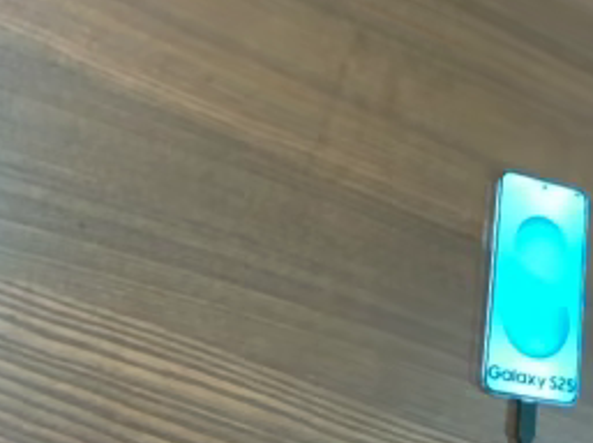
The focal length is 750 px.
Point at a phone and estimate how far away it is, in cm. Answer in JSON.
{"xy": [541, 211], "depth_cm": 49.4}
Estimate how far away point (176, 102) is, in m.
0.423
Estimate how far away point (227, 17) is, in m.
0.444
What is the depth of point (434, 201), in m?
0.473
